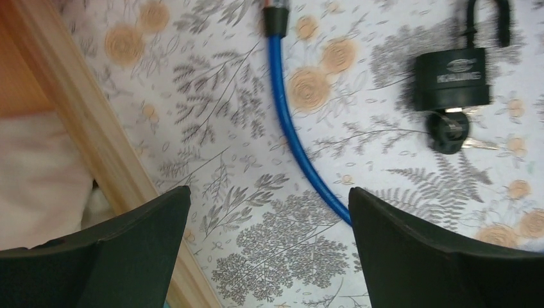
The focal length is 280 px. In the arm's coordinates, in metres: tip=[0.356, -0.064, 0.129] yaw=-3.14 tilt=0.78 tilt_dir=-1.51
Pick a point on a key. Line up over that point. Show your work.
Key: pixel (447, 130)
Spot straight below the gripper: (277, 163)
Error right in the picture ≈ 0.146 m
Error up in the picture ≈ 0.034 m
Picture right, in the arm's axes = (cos(yaw), sin(yaw)) = (cos(-3.14), sin(-3.14)) = (-1.000, -0.002)
Picture up, in the arm's axes = (-sin(yaw), cos(yaw)) = (0.002, -1.000)
Move = error right × picture right + error up × picture up = 0.146 × (-1.000, -0.002) + 0.034 × (0.002, -1.000) = (-0.146, -0.034) m
Goal = tip + move = (0.356, -0.064) + (-0.146, -0.034) = (0.210, -0.098) m
Distance to move = √((-0.146)² + (-0.034)²) = 0.150 m
Lined up before moving (within 0.02 m)? 0.150 ≥ 0.02, so no
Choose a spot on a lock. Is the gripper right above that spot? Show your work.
Lock: pixel (451, 79)
Spot straight below the gripper: (277, 163)
Error right in the picture ≈ 0.143 m
Error up in the picture ≈ 0.075 m
Picture right, in the arm's axes = (cos(yaw), sin(yaw)) = (cos(-3.14), sin(-3.14)) = (-1.000, -0.002)
Picture up, in the arm's axes = (-sin(yaw), cos(yaw)) = (0.002, -1.000)
Move = error right × picture right + error up × picture up = 0.143 × (-1.000, -0.002) + 0.075 × (0.002, -1.000) = (-0.143, -0.075) m
Goal = tip + move = (0.356, -0.064) + (-0.143, -0.075) = (0.213, -0.139) m
Distance to move = √((-0.143)² + (-0.075)²) = 0.161 m
Lined up (within 0.02 m)? 0.161 ≥ 0.02, so no
